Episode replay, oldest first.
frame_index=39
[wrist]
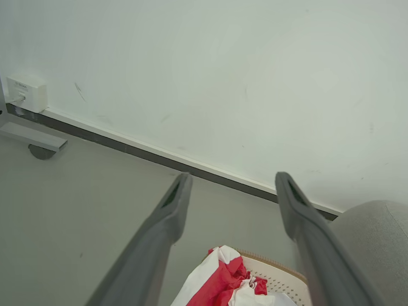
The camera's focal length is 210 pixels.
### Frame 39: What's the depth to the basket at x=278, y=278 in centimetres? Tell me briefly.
Estimated at 47.3 centimetres.

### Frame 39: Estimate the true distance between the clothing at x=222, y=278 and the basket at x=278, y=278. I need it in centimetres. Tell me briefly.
Estimated: 16.9 centimetres.

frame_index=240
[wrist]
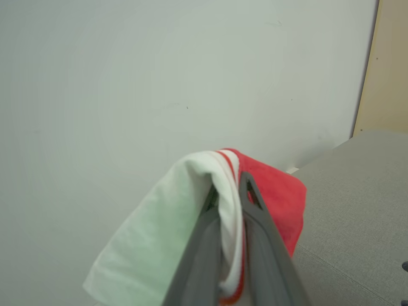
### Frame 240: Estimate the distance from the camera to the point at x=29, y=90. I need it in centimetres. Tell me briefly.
Close to 45.4 centimetres.

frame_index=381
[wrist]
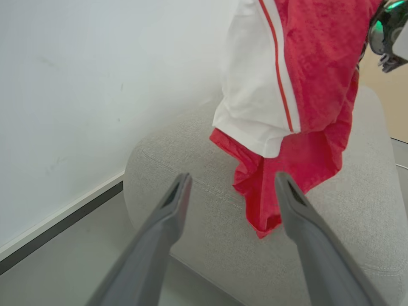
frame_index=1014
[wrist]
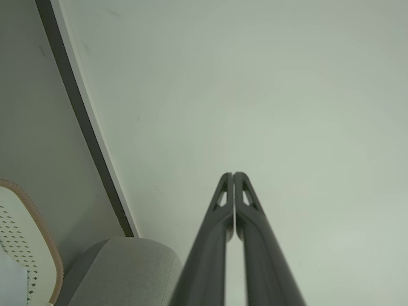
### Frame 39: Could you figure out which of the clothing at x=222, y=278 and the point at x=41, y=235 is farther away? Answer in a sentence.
The point at x=41, y=235 is farther.

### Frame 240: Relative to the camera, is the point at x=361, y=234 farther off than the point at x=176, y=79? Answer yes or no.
No

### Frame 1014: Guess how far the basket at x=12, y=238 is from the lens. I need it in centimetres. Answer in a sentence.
It's roughly 42.6 centimetres from the lens.

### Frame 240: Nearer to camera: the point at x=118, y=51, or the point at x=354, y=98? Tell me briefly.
the point at x=118, y=51

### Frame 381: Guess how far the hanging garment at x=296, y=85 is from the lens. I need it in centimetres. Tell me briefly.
19.7 centimetres or so.

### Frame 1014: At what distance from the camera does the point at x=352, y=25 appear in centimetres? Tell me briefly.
Looks like 47.4 centimetres.

